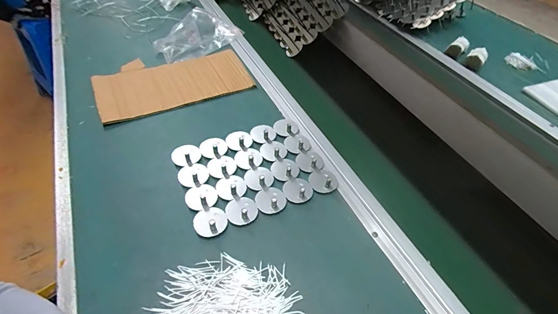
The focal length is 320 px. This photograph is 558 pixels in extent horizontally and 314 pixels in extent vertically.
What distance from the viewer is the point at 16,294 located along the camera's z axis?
320 mm

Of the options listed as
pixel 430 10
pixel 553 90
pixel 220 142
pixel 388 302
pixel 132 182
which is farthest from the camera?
pixel 430 10

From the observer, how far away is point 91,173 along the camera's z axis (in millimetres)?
508

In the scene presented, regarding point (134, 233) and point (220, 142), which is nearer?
point (134, 233)

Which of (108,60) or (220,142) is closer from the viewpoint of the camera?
(220,142)

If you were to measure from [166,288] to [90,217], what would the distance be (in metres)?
0.162

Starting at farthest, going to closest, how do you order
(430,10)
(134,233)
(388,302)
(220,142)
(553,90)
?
(430,10), (553,90), (220,142), (134,233), (388,302)

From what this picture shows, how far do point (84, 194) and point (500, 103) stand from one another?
83.6 centimetres

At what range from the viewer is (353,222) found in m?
0.454

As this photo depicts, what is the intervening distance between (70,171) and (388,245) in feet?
1.624

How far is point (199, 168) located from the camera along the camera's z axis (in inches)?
19.83

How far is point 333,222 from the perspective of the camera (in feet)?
1.482

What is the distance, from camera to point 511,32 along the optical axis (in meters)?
0.895

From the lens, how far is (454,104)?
29.39 inches

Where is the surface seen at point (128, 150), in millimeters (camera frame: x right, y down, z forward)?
(-250, -11, 536)

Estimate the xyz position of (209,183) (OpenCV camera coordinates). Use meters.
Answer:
(-0.105, 0.040, 0.489)

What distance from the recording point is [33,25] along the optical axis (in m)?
1.399

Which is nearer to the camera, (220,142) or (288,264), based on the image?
(288,264)

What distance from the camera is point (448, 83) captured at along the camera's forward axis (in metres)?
0.739

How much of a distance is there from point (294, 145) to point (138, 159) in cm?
25.6

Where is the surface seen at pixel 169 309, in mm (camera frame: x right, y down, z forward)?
(-124, 174, 369)

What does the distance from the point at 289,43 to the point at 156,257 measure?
58.5cm

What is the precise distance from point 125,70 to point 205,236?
455 millimetres
